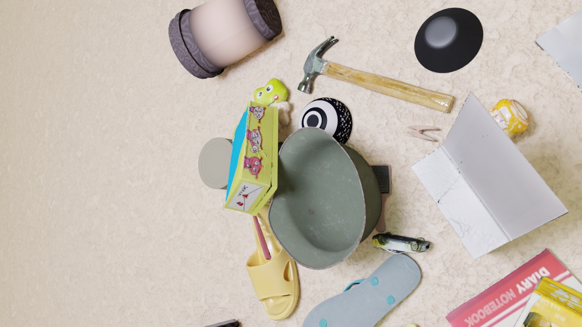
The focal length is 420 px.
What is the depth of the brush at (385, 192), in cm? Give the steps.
Edges: (380, 164), (385, 231)
Physical size parallel to the image plane ≈ 13.2 cm
Apparent size = √((385 − 380)² + (231 − 164)²) = 67 px
Depth = focal length × physical size / apparent size = 420 × 13.2 / 67 = 82.7 cm
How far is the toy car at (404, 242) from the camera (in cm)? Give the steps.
Edges: (371, 239), (429, 248)
Physical size parallel to the image plane ≈ 10.9 cm
Apparent size = √((429 − 371)² + (248 − 239)²) = 59 px
Depth = focal length × physical size / apparent size = 420 × 10.9 / 59 = 77.6 cm
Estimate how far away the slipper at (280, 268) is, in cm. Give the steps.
Edges: (253, 217), (291, 314)
Physical size parallel to the image plane ≈ 23.1 cm
Apparent size = √((291 − 253)² + (314 − 217)²) = 104 px
Depth = focal length × physical size / apparent size = 420 × 23.1 / 104 = 93.3 cm
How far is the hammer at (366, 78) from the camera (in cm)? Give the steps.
Edges: (301, 80), (454, 101)
Physical size parallel to the image plane ≈ 31.2 cm
Apparent size = √((454 − 301)² + (101 − 80)²) = 154 px
Depth = focal length × physical size / apparent size = 420 × 31.2 / 154 = 85.1 cm
